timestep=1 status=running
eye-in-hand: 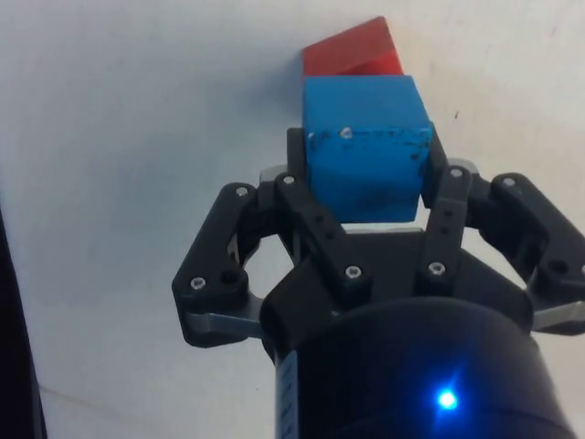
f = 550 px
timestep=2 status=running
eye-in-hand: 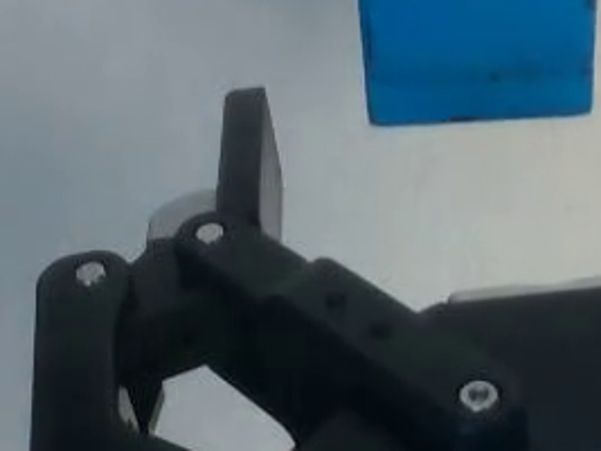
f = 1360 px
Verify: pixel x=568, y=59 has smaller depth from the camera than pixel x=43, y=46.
Yes
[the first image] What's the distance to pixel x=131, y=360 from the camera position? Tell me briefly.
The depth is 0.501 m.
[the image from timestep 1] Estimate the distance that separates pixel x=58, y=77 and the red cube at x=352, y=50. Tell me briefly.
I'd say 0.177 m.
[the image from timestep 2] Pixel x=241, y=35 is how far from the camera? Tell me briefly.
Its depth is about 0.403 m.
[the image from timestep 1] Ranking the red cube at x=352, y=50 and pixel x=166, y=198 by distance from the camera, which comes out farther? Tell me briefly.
That would be pixel x=166, y=198.
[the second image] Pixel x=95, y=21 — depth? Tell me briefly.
Roughly 0.403 m.
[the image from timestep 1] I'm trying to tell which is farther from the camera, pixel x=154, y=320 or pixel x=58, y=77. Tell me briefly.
Pixel x=154, y=320 is the farther one.
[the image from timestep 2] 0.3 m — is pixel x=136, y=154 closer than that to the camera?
No
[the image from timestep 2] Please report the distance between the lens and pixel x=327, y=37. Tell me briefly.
Close to 0.402 m.
